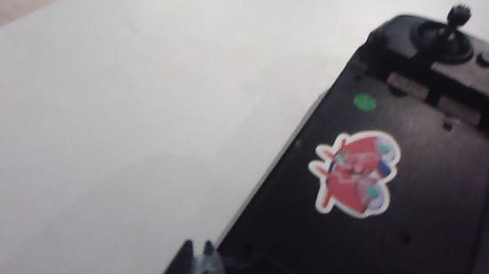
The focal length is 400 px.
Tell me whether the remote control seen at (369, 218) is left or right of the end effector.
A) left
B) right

B)

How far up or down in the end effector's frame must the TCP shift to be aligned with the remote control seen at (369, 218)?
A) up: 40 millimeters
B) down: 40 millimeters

B)

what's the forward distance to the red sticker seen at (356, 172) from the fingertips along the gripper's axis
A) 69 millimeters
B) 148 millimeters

A)

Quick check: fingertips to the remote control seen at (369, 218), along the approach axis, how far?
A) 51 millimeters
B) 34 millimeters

A)

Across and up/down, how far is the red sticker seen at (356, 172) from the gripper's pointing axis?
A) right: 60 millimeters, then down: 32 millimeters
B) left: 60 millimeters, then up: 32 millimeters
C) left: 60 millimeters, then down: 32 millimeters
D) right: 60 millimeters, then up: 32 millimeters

A)

